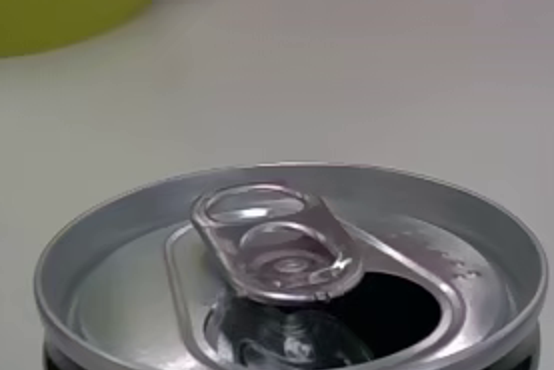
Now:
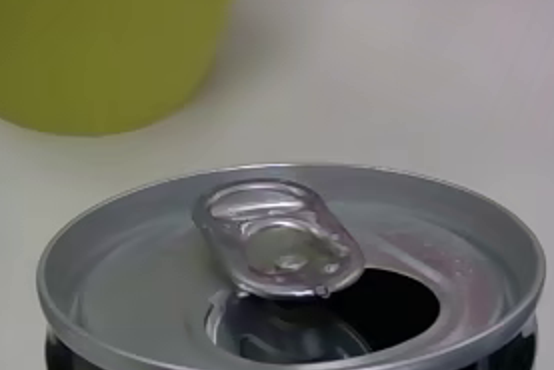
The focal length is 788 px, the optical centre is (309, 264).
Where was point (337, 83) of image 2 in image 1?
out of view
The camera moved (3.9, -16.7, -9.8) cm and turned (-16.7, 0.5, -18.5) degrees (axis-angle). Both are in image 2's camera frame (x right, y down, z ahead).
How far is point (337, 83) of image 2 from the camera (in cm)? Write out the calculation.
In image 1: out of view, so can't triangulate
Estimated depth ~ 48.1 cm
